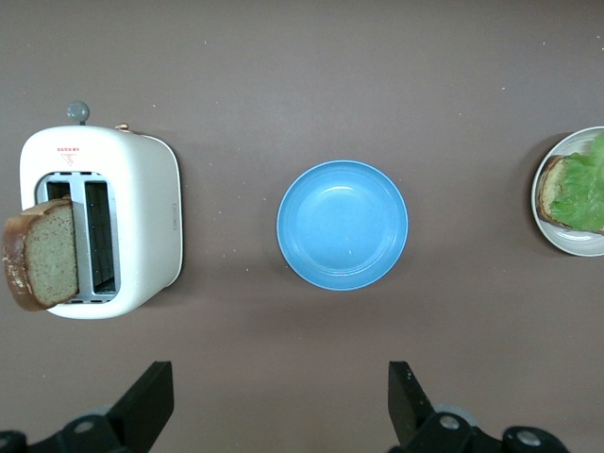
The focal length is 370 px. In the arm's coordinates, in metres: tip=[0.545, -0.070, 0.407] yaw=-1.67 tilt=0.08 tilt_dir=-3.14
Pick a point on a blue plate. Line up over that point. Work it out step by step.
Blue plate: at (343, 211)
Where the gripper would land: (296, 227)
Gap right in the image ≈ 0.072 m
Gap up in the image ≈ 0.022 m
Image right, in the arm's axes = (cos(yaw), sin(yaw)) = (cos(-1.67), sin(-1.67)) = (-0.099, -0.995)
Image up, in the arm's axes = (-sin(yaw), cos(yaw)) = (0.995, -0.099)
Move = gap right * image right + gap up * image up = 0.072 * (-0.099, -0.995) + 0.022 * (0.995, -0.099) = (0.015, -0.074) m
Goal = tip + move = (0.545, -0.070) + (0.015, -0.074) = (0.560, -0.144) m
Length of the move = sqrt(0.015^2 + (-0.074)^2) = 0.076 m
Lined up before the move (within 0.02 m)? 0.076 >= 0.02, so no
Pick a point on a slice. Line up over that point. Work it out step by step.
Slice: at (39, 238)
Where the gripper would land: (296, 227)
Gap right in the image ≈ -0.248 m
Gap up in the image ≈ 0.027 m (measured parallel to the ground, though from here the point appears below the landing spot)
Image right, in the arm's axes = (cos(yaw), sin(yaw)) = (cos(-1.67), sin(-1.67)) = (-0.099, -0.995)
Image up, in the arm's axes = (-sin(yaw), cos(yaw)) = (0.995, -0.099)
Move = gap right * image right + gap up * image up = -0.248 * (-0.099, -0.995) + 0.027 * (0.995, -0.099) = (0.051, 0.244) m
Goal = tip + move = (0.545, -0.070) + (0.051, 0.244) = (0.596, 0.174) m
Length of the move = sqrt(0.051^2 + 0.244^2) = 0.249 m
Lined up before the move (within 0.02 m)? 0.249 >= 0.02, so no
